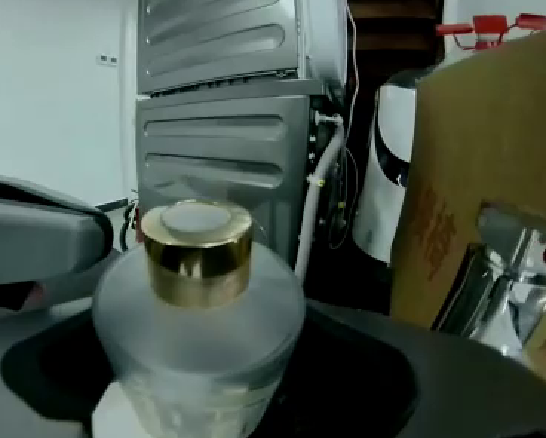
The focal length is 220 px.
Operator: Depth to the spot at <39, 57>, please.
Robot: 80.9 centimetres.
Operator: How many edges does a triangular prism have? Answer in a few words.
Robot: Nine edges
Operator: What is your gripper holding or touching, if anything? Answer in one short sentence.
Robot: A frosted bottle with a shiny gold cap is at your gripper.
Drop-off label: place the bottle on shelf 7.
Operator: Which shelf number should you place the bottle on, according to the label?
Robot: You should place it on shelf 7.
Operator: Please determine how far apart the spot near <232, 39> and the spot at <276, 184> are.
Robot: 31.6 centimetres.
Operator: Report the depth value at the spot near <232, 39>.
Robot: 37.3 centimetres.
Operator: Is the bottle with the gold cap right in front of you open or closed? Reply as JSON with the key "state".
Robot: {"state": "closed"}
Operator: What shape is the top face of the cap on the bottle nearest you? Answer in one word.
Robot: Round
